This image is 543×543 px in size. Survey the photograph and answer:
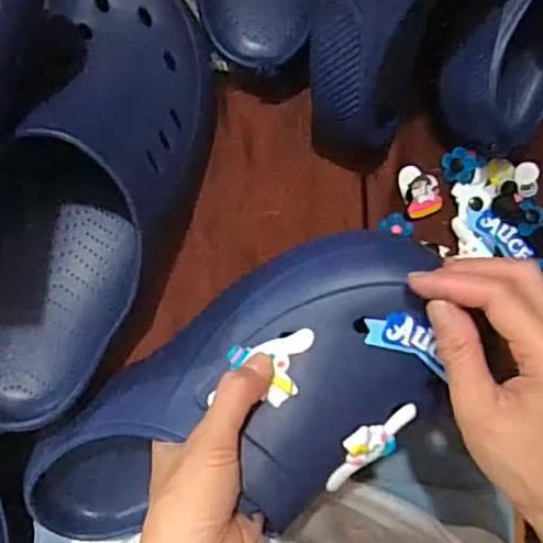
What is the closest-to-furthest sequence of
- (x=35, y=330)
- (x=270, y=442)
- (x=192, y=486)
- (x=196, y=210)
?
(x=192, y=486) → (x=270, y=442) → (x=35, y=330) → (x=196, y=210)

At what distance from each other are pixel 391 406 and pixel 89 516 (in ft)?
0.692

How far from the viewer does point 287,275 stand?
1.177 ft

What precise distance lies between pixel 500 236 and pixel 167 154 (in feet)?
0.795

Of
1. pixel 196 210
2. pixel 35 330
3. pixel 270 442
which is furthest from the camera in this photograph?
pixel 196 210

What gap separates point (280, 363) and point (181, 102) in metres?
0.177

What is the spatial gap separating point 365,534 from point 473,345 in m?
0.214

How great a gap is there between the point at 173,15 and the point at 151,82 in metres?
0.051

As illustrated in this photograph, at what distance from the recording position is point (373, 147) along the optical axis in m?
0.432

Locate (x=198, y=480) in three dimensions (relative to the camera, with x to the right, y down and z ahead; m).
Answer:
(-0.034, 0.097, 0.293)

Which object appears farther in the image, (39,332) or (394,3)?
(39,332)

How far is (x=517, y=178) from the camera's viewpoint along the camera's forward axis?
44.4 cm

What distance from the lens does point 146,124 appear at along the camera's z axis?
37.2 cm

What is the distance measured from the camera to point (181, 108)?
39.2 cm

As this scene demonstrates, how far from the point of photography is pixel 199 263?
0.427m

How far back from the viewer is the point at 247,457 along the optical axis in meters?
0.327

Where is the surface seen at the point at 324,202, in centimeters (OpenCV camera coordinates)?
(3.9, -5.0, 45.5)

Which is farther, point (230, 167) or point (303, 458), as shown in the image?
point (230, 167)

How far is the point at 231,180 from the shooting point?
0.437 metres

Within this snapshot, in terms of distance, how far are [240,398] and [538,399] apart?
0.458 feet

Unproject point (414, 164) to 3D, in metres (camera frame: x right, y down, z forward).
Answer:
(0.104, -0.078, 0.451)

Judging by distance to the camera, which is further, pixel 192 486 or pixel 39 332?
pixel 39 332

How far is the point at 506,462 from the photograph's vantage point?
0.974 ft
